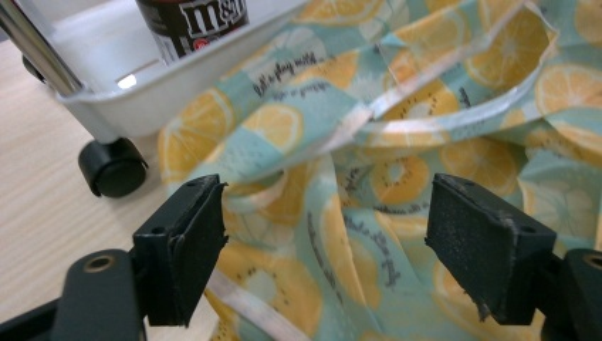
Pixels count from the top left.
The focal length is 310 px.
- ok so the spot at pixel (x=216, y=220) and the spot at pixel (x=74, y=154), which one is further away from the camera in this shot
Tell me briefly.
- The spot at pixel (x=74, y=154) is farther.
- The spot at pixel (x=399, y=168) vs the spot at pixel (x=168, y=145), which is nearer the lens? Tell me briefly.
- That's the spot at pixel (x=168, y=145).
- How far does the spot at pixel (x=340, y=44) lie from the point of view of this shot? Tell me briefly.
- Estimated at 15.0 cm.
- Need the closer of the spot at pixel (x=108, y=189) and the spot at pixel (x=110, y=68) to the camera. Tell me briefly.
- Pretty sure it's the spot at pixel (x=108, y=189).
